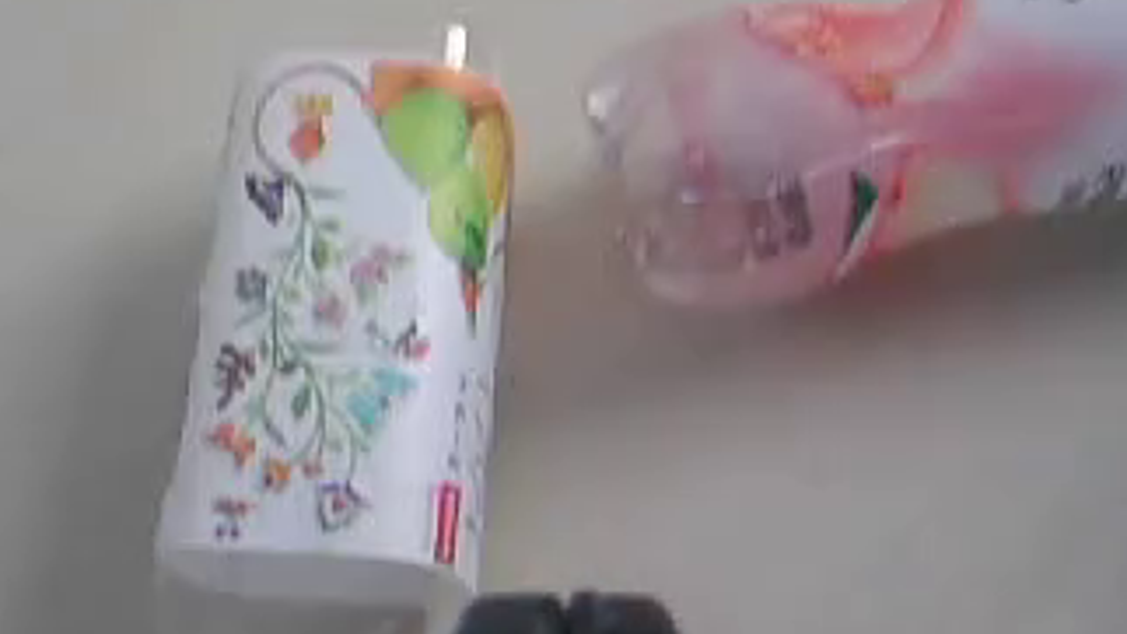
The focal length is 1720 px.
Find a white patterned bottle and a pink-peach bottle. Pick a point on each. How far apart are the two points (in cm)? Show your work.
White patterned bottle: at (341, 369), depth: about 34.1 cm
Pink-peach bottle: at (1027, 96), depth: about 35.7 cm
Difference across the image: about 15.1 cm
Depth difference = 35.7 - 34.1 = 1.6 cm
Straight-line distance = sqrt(difference across the image^2 + depth difference^2) = sqrt(15.1^2 + 1.6^2) = 15.2 cm
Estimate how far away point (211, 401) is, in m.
0.342
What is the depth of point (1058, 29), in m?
0.357
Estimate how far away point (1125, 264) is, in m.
0.402
